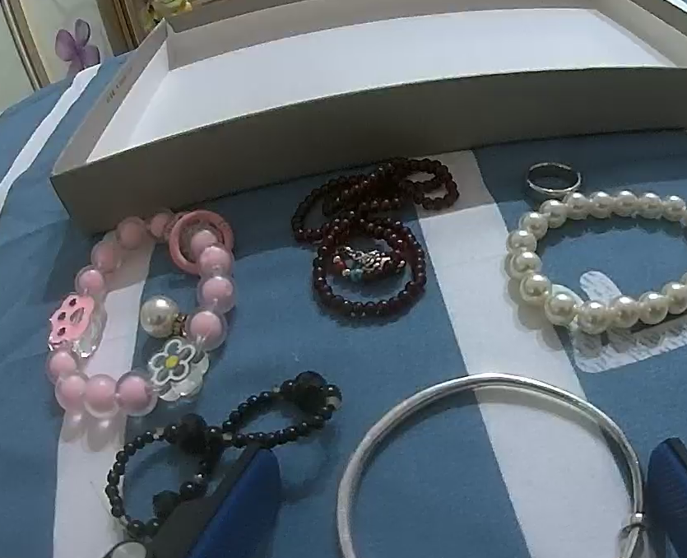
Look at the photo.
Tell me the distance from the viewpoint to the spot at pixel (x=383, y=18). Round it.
32 cm from the camera.
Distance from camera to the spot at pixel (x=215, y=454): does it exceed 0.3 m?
No
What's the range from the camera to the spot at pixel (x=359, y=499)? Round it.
Approximately 11 cm.
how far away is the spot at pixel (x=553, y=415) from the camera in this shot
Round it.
It's 11 cm away.
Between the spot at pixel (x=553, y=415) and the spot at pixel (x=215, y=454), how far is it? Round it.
9 cm or so.
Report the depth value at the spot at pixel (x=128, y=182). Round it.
19 cm, roughly.
